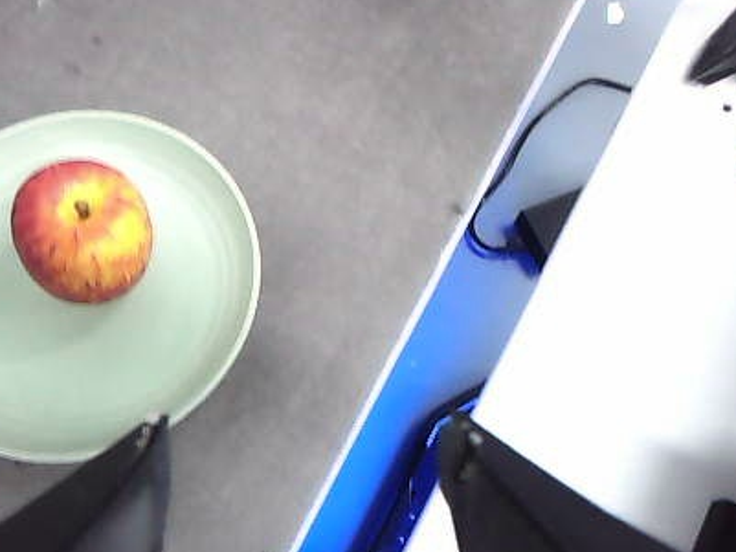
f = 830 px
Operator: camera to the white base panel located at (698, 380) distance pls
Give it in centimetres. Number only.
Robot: 46.5
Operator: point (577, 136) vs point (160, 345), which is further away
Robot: point (577, 136)
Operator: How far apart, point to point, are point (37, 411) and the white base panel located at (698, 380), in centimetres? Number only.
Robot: 35.6
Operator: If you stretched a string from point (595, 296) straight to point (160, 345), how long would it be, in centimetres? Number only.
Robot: 24.3
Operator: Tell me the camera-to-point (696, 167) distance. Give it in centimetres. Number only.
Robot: 50.2
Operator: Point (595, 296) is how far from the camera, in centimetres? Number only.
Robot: 47.5
